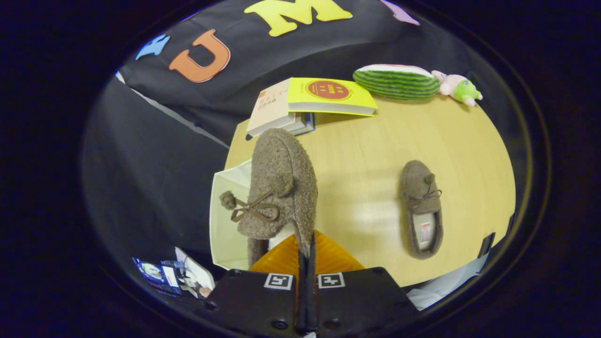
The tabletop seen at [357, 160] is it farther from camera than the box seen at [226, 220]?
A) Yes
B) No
A) Yes

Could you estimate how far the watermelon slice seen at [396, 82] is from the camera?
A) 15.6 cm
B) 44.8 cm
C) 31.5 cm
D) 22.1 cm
C) 31.5 cm

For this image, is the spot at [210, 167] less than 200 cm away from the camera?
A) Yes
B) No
A) Yes

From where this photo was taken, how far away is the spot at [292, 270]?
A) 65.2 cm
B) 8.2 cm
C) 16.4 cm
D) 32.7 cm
B) 8.2 cm

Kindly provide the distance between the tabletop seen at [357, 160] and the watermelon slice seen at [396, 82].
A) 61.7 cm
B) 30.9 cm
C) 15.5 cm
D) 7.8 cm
B) 30.9 cm

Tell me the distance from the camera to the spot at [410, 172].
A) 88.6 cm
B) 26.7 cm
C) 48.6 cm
B) 26.7 cm

